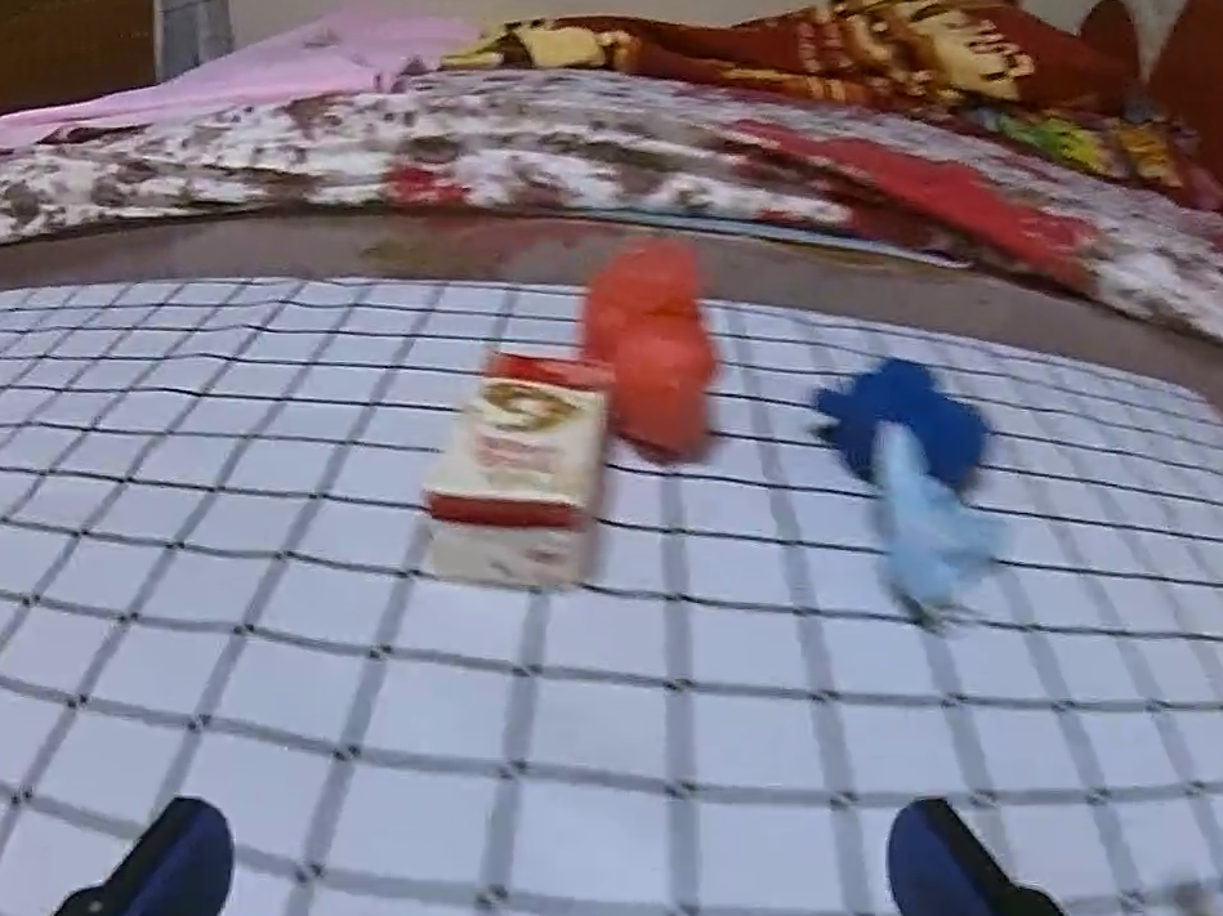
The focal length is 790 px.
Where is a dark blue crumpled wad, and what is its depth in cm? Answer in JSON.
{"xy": [902, 409], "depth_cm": 29.2}
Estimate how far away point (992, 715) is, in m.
0.22
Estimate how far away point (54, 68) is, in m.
1.53
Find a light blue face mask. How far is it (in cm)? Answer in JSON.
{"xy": [938, 534], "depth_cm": 24.9}
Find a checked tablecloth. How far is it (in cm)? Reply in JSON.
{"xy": [188, 624], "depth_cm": 23.9}
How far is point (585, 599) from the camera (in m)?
0.26
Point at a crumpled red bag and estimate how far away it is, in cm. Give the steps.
Pixel: (652, 345)
Endpoints: (598, 366), (713, 340)
Apparent size = √((713 − 598)² + (366 − 340)²) = 118 px
Actual size ≈ 4.9 cm
Depth = focal length × actual size ÷ apparent size = 790 × 4.9 ÷ 118 = 32.8 cm
